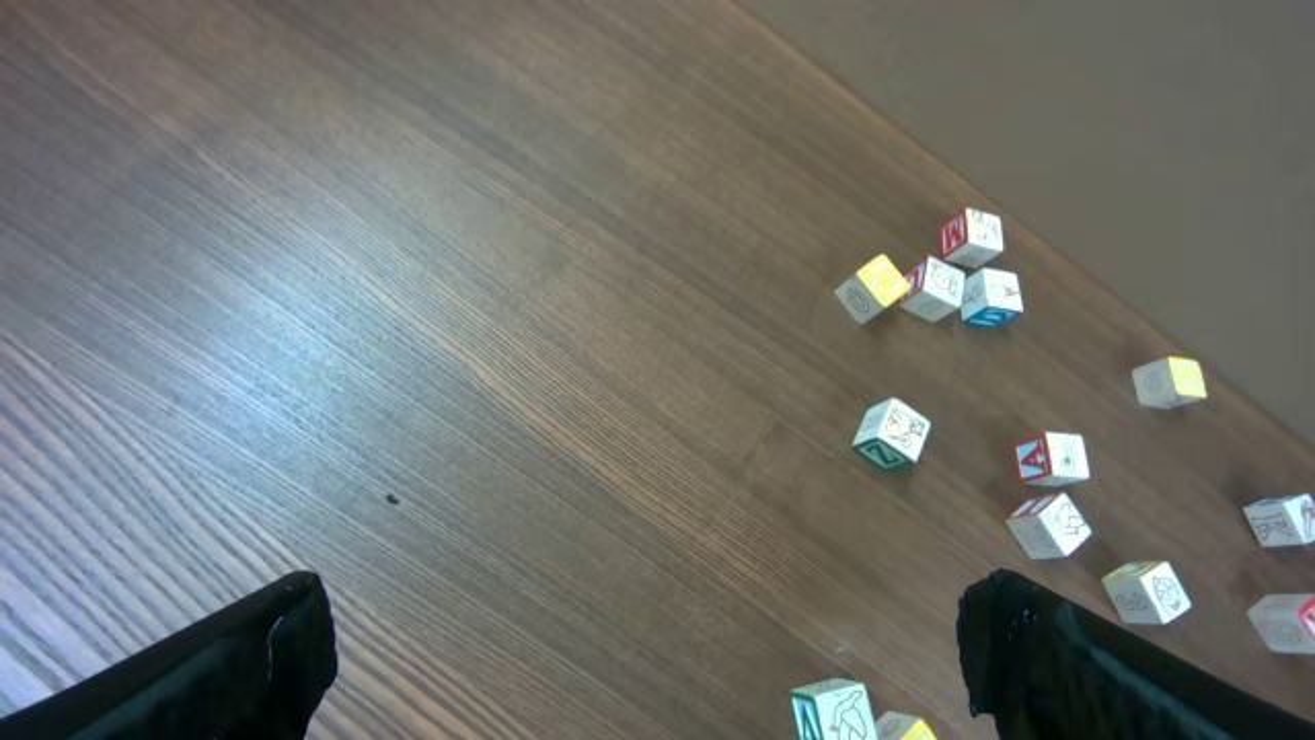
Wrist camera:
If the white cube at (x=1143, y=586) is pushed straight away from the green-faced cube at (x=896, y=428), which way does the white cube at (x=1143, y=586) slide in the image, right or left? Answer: Right.
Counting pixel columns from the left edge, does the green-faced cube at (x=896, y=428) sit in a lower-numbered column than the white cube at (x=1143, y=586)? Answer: Yes.
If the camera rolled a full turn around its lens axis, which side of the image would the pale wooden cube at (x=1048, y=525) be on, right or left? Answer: Right.
